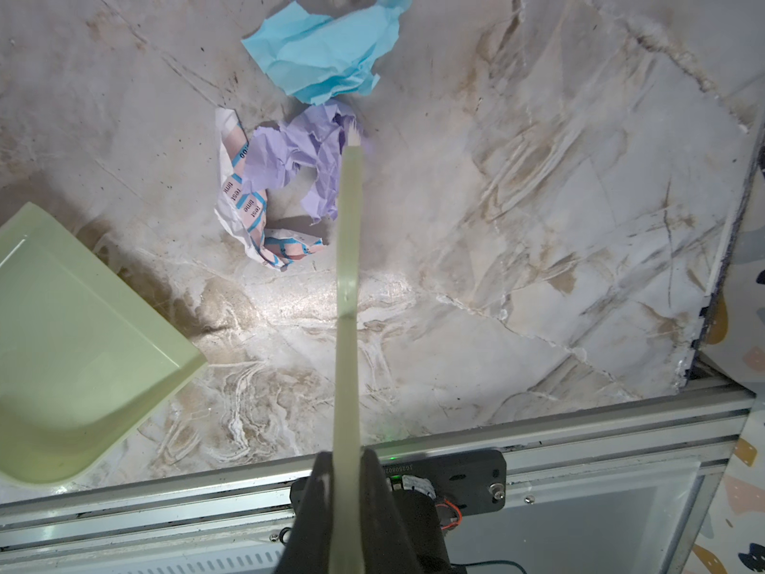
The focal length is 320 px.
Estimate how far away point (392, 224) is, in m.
0.213
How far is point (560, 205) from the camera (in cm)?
21.0
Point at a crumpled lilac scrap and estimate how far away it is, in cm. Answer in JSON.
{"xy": [291, 154], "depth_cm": 19.2}
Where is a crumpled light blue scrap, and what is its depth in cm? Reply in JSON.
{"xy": [321, 55], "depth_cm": 16.8}
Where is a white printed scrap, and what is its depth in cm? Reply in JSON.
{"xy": [245, 209], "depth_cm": 20.1}
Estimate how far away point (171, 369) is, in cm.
22.4
